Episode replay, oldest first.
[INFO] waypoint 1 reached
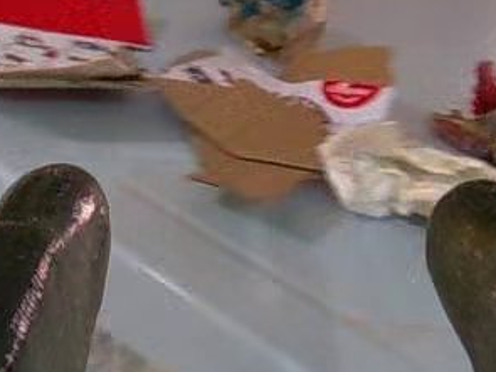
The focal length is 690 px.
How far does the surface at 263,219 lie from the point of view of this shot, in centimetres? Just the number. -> 30.2
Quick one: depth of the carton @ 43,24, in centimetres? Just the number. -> 40.3
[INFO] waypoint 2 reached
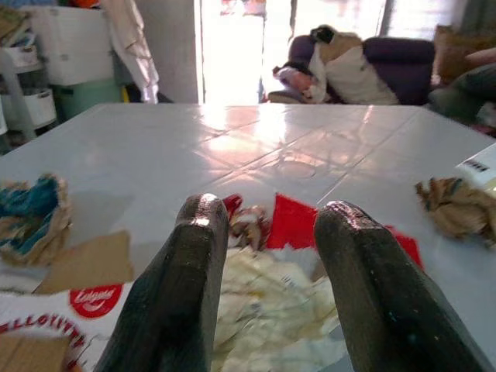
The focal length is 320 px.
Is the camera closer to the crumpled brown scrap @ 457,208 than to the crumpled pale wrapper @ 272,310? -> No.
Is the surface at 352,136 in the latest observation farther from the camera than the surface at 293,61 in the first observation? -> Yes.
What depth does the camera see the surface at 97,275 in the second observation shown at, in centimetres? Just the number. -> 20.2
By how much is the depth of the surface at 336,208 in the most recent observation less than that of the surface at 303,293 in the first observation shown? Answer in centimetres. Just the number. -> 17.3
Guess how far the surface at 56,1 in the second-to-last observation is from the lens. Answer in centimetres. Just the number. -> 41.9
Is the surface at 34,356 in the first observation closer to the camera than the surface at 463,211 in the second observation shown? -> Yes.
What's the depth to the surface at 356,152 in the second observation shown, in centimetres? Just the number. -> 48.6
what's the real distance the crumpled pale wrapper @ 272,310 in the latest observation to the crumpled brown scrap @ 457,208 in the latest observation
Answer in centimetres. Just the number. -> 20.2
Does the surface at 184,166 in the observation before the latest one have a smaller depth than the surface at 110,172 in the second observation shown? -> Yes.
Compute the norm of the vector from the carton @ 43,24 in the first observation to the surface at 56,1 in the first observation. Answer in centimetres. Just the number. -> 2.6
